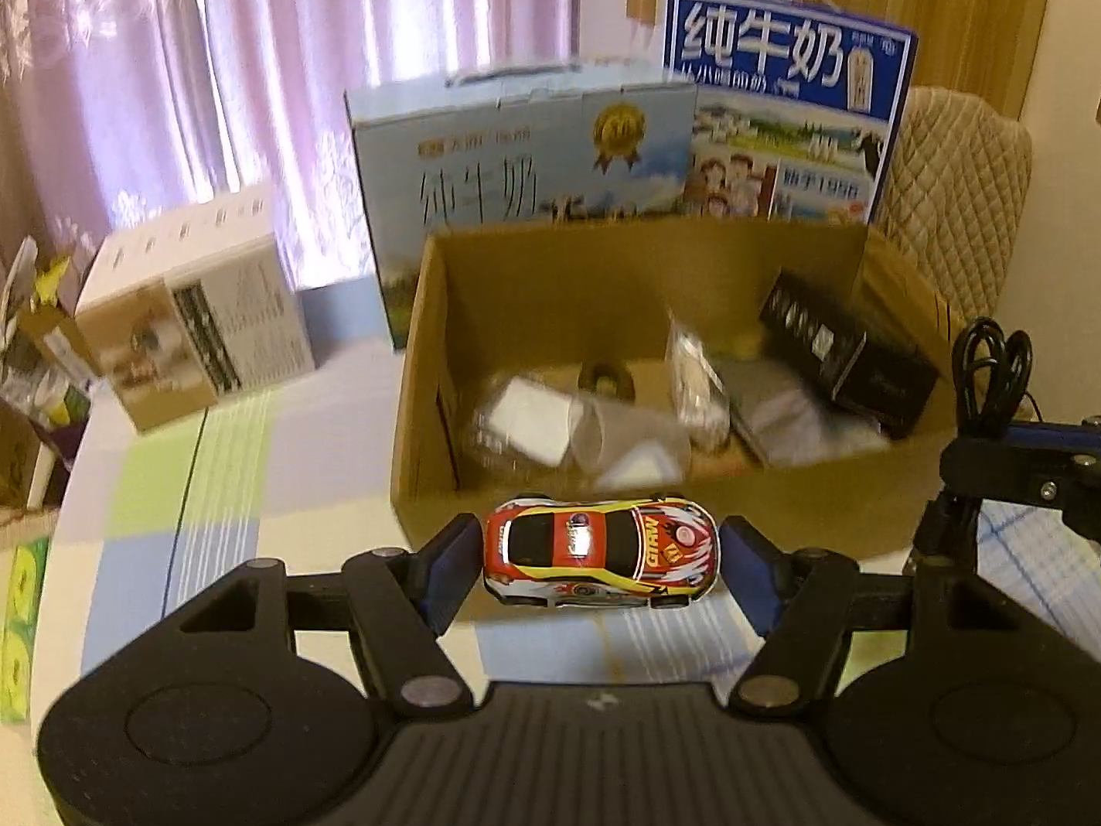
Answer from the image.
Query: Which is less likely to get stuck when fed through a small hole, the black product box at (877, 378) or the toy car?
Result: The toy car.
Query: A snug case is made for the black product box at (877, 378) and another for the toy car. Which case should the gripper reach for to store the toy car, the smaller box or the bigger box?
Result: The smaller box.
